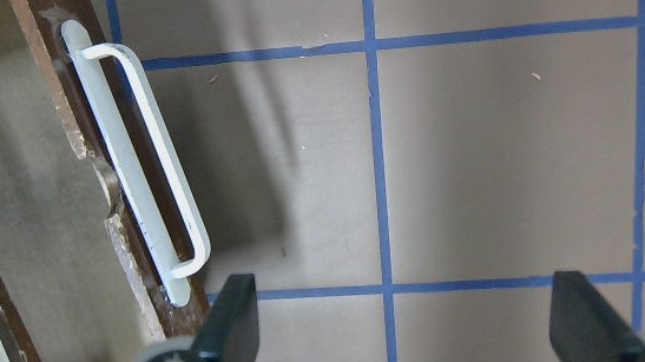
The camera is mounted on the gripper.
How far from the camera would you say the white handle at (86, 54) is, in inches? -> 14.0 in
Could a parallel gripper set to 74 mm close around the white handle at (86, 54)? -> yes
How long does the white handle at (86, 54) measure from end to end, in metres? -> 0.164 m
